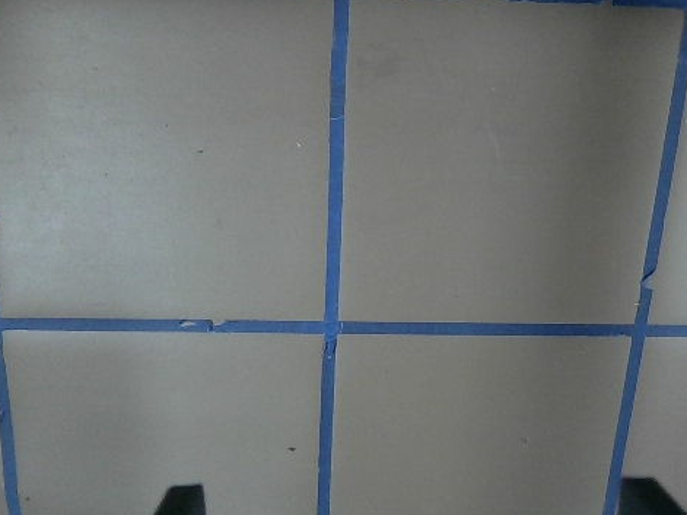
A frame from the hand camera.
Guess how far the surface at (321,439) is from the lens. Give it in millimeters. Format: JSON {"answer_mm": 536}
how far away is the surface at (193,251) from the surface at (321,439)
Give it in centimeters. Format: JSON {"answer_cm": 18.0}
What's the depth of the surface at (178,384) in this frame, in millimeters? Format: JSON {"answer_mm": 518}
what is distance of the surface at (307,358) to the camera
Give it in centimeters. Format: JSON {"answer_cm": 51.4}
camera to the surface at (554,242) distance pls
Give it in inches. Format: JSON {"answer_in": 19.4}
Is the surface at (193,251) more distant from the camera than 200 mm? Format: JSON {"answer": true}
